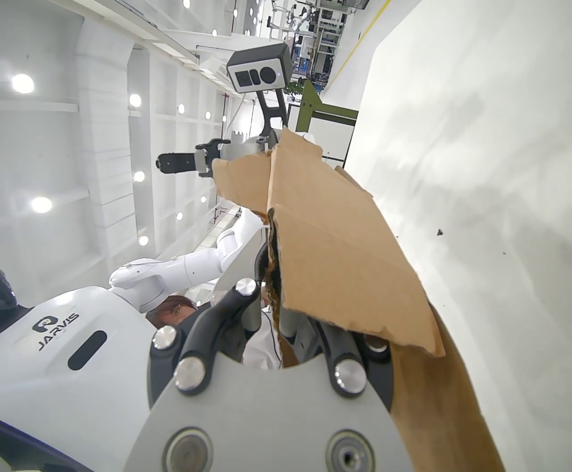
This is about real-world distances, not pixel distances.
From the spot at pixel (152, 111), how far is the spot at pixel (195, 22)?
The estimated distance from the spot at pixel (195, 22) to the spot at pixel (152, 111) is 7.3 ft.

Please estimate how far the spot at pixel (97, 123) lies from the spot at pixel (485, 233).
The Euclidean distance from the spot at pixel (97, 123) to the spot at pixel (485, 233) measures 16.9 ft.

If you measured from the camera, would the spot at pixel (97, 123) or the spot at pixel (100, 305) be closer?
Between the spot at pixel (97, 123) and the spot at pixel (100, 305), the one that comes first in depth is the spot at pixel (100, 305).

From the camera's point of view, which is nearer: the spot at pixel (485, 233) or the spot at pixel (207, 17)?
From the camera's viewpoint, the closer of the spot at pixel (485, 233) and the spot at pixel (207, 17) is the spot at pixel (485, 233).

